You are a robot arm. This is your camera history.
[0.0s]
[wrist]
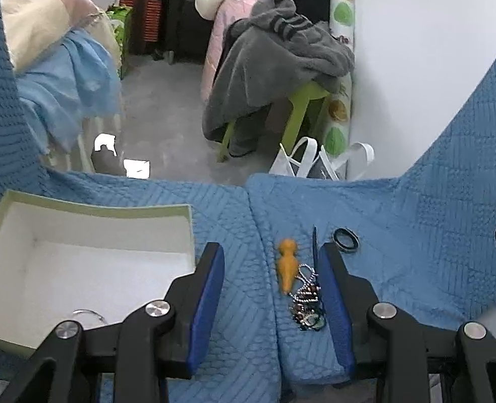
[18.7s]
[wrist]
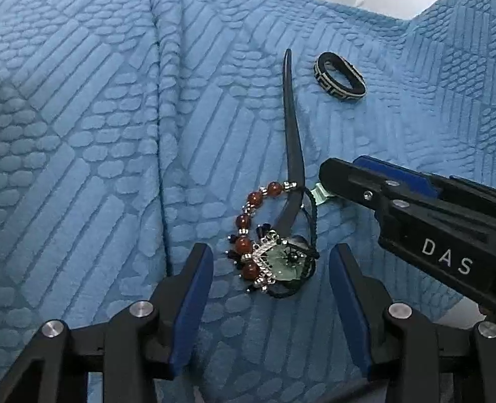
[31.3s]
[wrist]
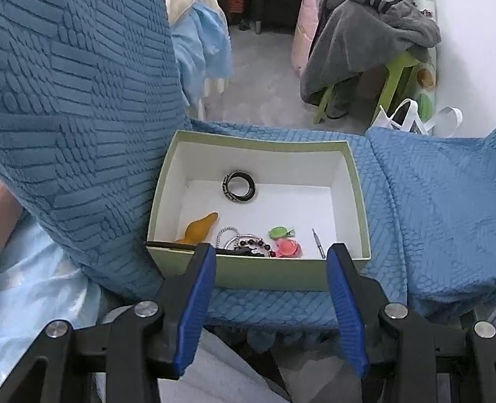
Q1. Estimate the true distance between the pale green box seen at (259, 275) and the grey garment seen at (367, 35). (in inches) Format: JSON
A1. {"value_in": 31.7}

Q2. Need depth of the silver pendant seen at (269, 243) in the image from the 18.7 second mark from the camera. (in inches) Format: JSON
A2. {"value_in": 5.7}

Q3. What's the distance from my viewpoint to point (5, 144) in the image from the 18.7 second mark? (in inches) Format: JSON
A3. {"value_in": 4.7}

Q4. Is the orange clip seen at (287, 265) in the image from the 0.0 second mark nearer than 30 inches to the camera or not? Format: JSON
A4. {"value": true}

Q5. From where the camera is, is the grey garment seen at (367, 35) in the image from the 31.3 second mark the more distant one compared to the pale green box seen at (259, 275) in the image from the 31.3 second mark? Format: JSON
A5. {"value": true}

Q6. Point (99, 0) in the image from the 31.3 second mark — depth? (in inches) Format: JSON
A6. {"value_in": 8.6}

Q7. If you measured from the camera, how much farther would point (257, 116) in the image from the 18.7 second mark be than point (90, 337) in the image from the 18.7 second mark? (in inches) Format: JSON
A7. {"value_in": 4.4}

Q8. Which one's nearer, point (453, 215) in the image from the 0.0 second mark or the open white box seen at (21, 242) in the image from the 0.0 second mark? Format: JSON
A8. {"value": "open white box seen at (21, 242) in the image from the 0.0 second mark"}

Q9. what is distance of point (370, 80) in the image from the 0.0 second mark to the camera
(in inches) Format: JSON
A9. {"value_in": 35.7}

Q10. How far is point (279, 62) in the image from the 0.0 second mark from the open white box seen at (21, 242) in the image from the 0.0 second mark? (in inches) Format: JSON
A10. {"value_in": 28.9}

